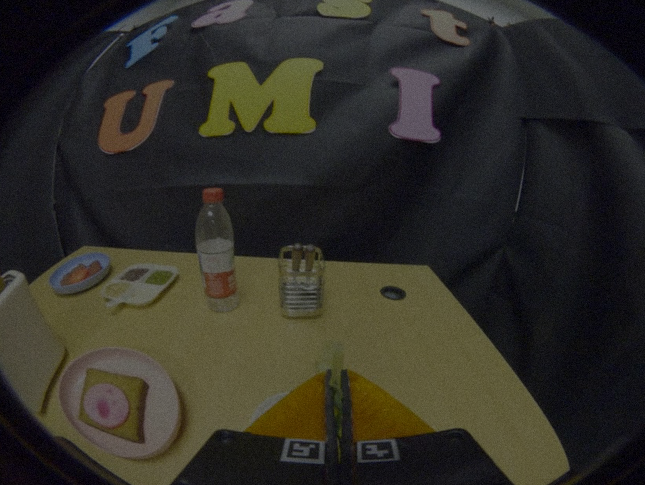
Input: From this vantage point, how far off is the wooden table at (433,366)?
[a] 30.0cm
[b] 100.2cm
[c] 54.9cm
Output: a
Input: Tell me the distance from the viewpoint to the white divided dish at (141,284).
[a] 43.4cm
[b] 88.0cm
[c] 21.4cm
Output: a
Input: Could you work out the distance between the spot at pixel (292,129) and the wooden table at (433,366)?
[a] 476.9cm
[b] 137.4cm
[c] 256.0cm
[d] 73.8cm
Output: d
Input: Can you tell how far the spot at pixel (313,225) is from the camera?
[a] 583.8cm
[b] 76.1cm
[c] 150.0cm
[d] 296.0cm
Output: b
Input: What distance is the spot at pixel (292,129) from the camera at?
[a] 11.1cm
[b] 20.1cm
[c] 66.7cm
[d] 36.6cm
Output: c
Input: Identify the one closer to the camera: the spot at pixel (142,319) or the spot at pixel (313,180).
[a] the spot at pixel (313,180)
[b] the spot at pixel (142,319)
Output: b
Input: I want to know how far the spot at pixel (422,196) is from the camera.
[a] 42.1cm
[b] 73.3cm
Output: b
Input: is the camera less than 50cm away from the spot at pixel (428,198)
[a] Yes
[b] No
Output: b
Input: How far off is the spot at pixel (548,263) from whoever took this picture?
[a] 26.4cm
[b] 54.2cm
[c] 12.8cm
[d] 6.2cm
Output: b
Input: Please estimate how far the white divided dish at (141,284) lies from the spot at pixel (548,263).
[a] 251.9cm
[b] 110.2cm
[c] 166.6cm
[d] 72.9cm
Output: b
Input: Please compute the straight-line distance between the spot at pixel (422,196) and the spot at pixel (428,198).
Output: 2.1cm
